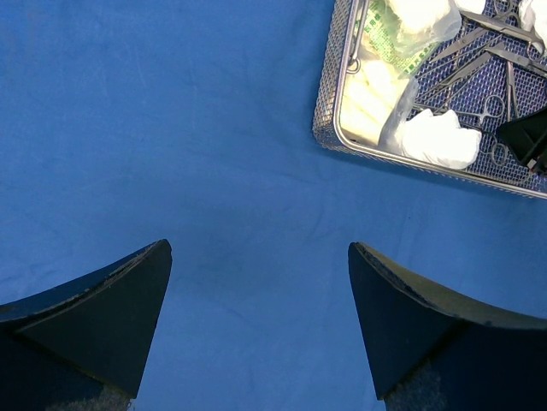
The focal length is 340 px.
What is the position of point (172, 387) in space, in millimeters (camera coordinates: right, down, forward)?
(-104, 187, 350)

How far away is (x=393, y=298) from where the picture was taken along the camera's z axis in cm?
9.6

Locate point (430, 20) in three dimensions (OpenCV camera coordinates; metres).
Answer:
(0.160, -0.189, 0.334)

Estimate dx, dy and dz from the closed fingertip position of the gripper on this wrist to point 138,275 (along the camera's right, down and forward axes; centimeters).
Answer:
(-4.0, 0.5, -3.6)

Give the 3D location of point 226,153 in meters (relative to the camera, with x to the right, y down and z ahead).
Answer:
(-0.045, -0.056, 0.339)

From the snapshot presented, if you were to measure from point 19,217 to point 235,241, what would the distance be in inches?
7.76

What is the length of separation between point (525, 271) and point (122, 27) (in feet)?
1.872

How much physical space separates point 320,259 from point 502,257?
0.873 ft

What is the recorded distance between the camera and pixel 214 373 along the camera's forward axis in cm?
36.0

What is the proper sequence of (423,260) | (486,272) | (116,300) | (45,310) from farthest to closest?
(486,272)
(423,260)
(116,300)
(45,310)

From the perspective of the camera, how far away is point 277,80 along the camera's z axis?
0.343 meters

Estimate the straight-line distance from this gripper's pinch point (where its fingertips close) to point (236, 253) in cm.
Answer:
20.8

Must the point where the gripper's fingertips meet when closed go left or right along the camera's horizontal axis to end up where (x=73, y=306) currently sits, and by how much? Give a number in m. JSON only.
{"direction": "left", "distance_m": 0.041}

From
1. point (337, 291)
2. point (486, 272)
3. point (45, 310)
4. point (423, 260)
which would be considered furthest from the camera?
point (486, 272)

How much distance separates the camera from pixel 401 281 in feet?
0.317

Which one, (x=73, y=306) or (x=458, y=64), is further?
(x=458, y=64)

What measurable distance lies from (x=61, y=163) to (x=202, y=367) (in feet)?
0.810

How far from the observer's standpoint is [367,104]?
0.339 m

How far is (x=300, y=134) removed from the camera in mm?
356

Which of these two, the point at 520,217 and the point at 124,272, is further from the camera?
the point at 520,217

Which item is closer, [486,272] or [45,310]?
[45,310]

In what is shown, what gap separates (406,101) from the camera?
1.190ft

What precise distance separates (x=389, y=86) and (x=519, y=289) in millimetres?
347

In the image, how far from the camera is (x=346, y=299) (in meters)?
0.393

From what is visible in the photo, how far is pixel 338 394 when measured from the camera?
15.90 inches

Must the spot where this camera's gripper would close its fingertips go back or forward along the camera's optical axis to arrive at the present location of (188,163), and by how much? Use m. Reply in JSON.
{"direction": "forward", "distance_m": 0.181}

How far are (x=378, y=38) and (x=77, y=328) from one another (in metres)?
0.362
